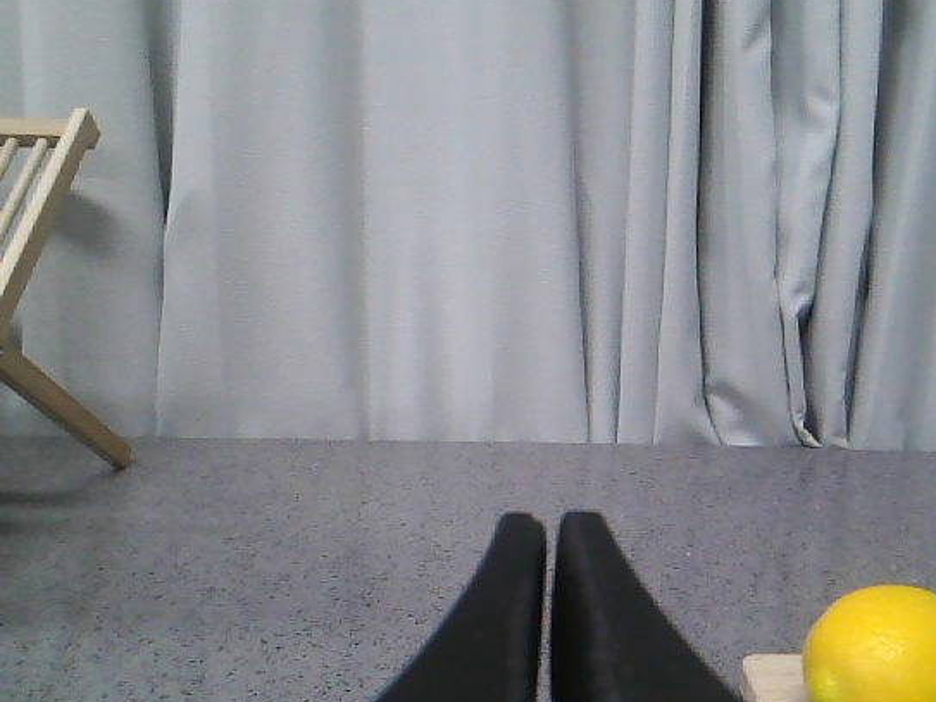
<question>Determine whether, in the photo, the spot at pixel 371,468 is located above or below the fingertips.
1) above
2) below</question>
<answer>1) above</answer>
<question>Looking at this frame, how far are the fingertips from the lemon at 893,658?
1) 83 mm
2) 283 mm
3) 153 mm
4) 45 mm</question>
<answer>2) 283 mm</answer>
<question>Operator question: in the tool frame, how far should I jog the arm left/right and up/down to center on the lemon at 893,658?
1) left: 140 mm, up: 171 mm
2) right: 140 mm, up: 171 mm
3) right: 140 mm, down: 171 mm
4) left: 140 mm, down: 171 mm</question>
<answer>3) right: 140 mm, down: 171 mm</answer>
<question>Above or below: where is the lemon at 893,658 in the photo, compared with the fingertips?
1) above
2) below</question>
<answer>2) below</answer>
